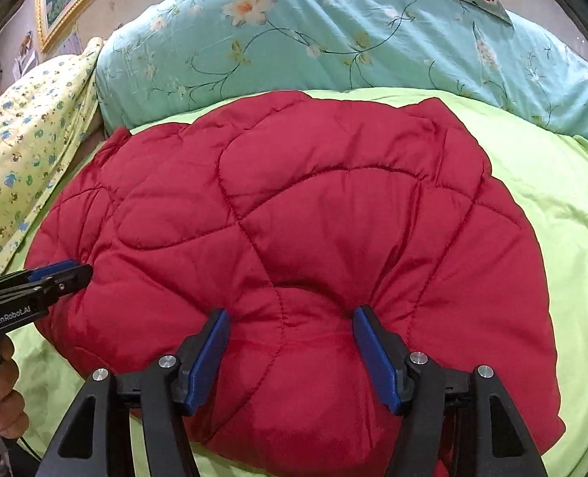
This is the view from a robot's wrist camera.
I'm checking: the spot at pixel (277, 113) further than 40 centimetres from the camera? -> no
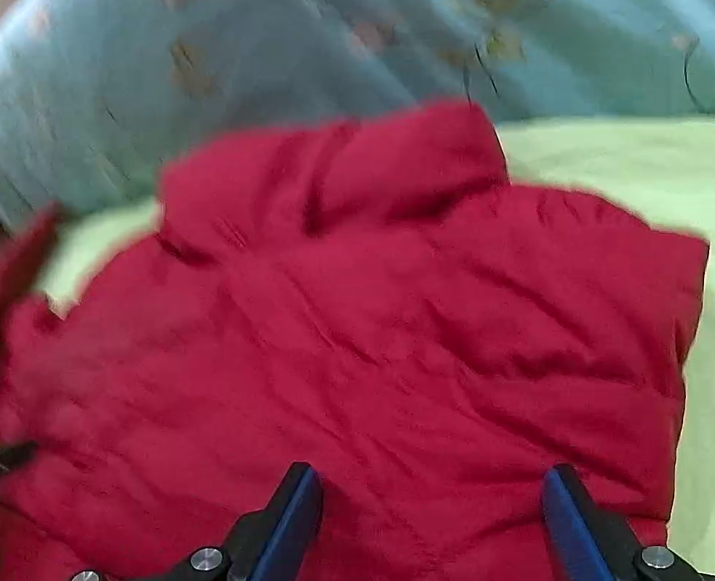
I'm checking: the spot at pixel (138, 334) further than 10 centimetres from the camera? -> yes
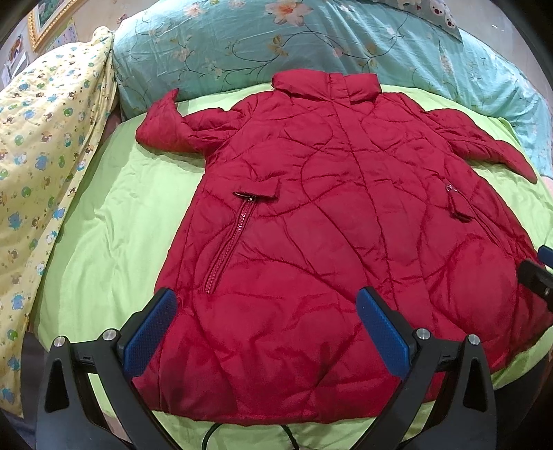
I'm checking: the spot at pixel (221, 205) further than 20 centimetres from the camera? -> yes
